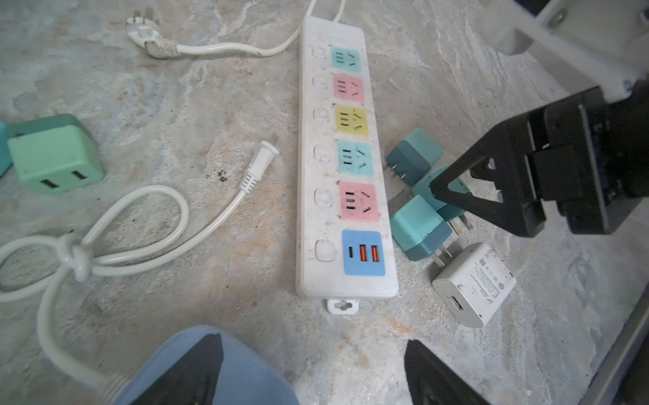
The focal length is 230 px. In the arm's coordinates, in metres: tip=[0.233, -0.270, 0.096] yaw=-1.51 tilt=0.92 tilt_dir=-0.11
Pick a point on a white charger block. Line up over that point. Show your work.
White charger block: at (474, 284)
Where the gripper would land: (291, 333)
Gap right in the picture ≈ 0.154 m
Gap up in the picture ≈ 0.034 m
Picture right, in the arm's axes = (cos(yaw), sin(yaw)) = (cos(-1.51), sin(-1.51)) = (0.061, -0.998)
Picture up, in the arm's axes = (-sin(yaw), cos(yaw)) = (0.998, 0.061)
Move = gap right * picture right + gap up * picture up = 0.154 * (0.061, -0.998) + 0.034 * (0.998, 0.061) = (0.043, -0.152) m
New position = tip + move = (0.233, -0.270) + (0.043, -0.152) = (0.276, -0.422) m
Distance to move = sqrt(0.043^2 + (-0.152)^2) = 0.158 m
Lined up already (within 0.02 m)? 0.158 >= 0.02, so no
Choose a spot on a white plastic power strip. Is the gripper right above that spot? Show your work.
White plastic power strip: at (345, 270)
Where the gripper would land: (291, 333)
Gap right in the picture ≈ 0.036 m
Gap up in the picture ≈ 0.040 m
Picture right, in the arm's axes = (cos(yaw), sin(yaw)) = (cos(-1.51), sin(-1.51)) = (0.061, -0.998)
Picture up, in the arm's axes = (-sin(yaw), cos(yaw)) = (0.998, 0.061)
Move = gap right * picture right + gap up * picture up = 0.036 * (0.061, -0.998) + 0.040 * (0.998, 0.061) = (0.042, -0.033) m
New position = tip + move = (0.233, -0.270) + (0.042, -0.033) = (0.275, -0.303) m
Distance to move = sqrt(0.042^2 + (-0.033)^2) = 0.053 m
Lined up (within 0.02 m)? 0.053 >= 0.02, so no
